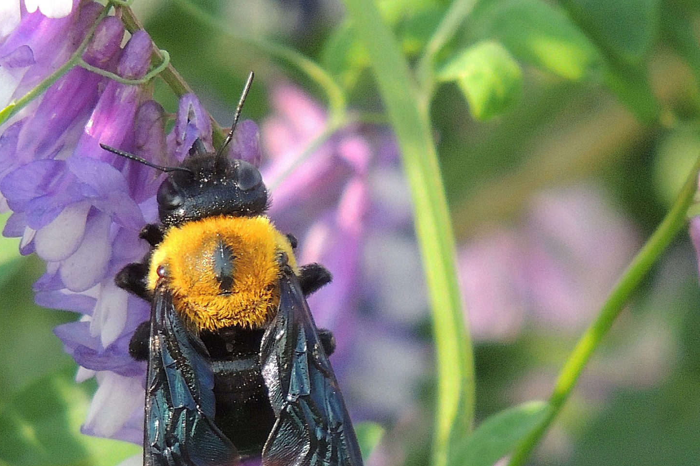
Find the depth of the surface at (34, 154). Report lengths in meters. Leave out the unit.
0.100
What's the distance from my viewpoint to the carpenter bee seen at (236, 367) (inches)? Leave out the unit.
4.2
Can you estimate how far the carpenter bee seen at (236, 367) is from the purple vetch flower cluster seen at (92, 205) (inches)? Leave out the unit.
0.5
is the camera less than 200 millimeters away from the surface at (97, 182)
yes
